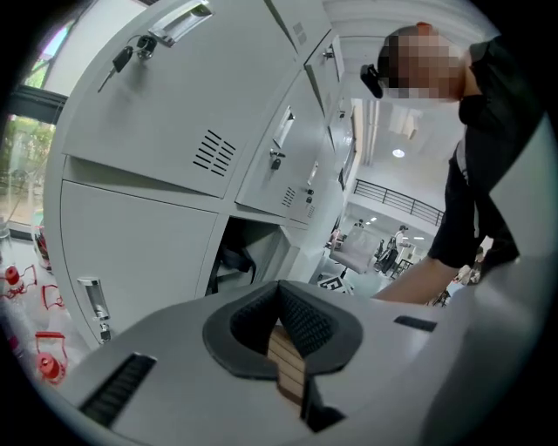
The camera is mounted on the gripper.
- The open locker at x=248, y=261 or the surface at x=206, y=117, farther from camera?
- the open locker at x=248, y=261
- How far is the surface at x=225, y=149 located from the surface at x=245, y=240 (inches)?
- approximately 17.7 inches
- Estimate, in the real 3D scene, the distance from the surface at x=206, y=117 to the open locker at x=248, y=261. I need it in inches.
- approximately 16.0 inches
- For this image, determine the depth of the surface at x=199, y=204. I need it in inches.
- approximately 8.5 inches
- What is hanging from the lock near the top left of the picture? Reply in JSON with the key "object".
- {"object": "keys"}
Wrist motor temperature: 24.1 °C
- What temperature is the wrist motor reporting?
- The wrist motor is reporting 24.1 °C.
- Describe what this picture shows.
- A wide-angle view from a gripper shows a bank of light grey lockers with keys in their locks, a person in a dark shirt on the right, and a large bright indoor space behind.
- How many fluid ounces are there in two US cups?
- There are 16 US fluid ounces in two US cups.
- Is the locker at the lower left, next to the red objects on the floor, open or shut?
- The locker at the lower left is shut.
